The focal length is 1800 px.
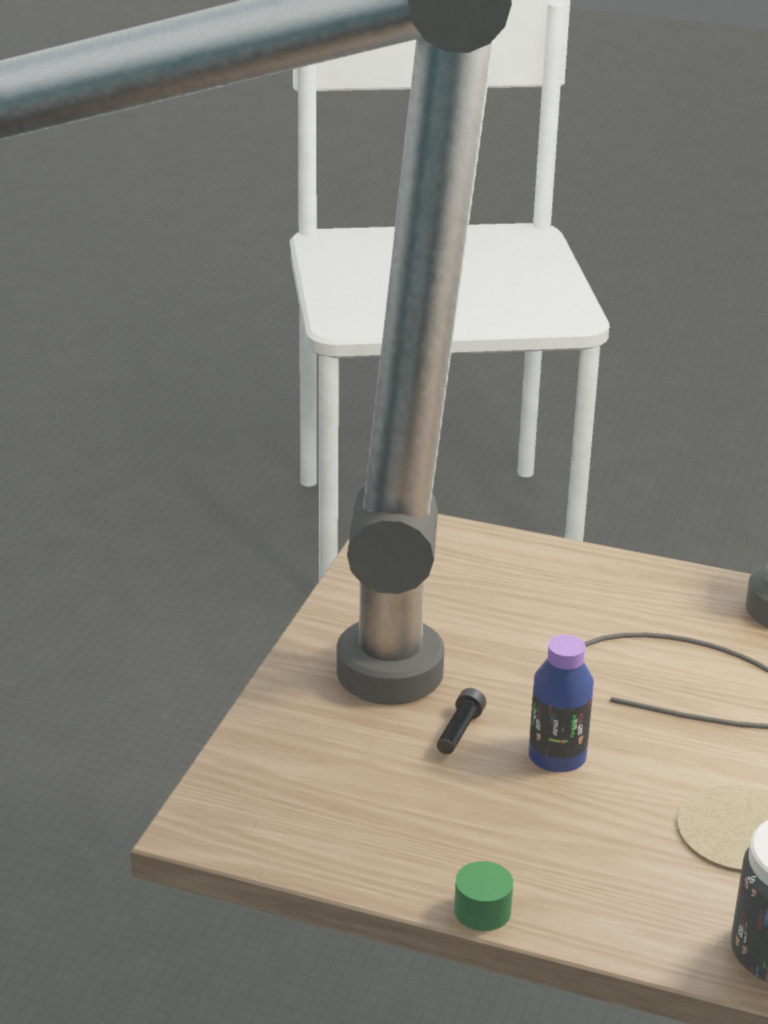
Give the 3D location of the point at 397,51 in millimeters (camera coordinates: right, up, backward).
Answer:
(21, 700, -2743)

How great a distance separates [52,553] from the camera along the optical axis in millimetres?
2904

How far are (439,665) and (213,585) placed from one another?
1.288 m

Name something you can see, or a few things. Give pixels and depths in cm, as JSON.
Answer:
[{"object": "cylinder", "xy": [483, 896], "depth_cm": 133.0}, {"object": "bolt", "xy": [461, 718], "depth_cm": 153.1}]

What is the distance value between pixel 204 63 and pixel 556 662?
543 mm

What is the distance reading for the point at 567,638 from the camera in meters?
1.474

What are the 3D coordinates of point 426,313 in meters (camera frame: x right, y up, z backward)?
(0.033, 0.154, -1.401)

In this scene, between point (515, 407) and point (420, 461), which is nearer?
point (420, 461)

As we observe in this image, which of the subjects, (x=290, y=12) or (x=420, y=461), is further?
(x=420, y=461)

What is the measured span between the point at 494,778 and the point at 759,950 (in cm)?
28.7

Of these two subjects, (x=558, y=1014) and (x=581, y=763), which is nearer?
(x=581, y=763)

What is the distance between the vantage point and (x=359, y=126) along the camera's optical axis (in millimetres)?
4708

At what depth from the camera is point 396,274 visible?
1.398 meters

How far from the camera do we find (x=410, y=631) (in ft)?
5.128

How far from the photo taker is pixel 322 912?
4.506 feet

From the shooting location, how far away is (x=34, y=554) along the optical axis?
2901 millimetres

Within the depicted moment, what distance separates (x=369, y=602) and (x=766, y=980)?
0.464m

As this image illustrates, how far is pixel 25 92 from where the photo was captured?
132.7 cm
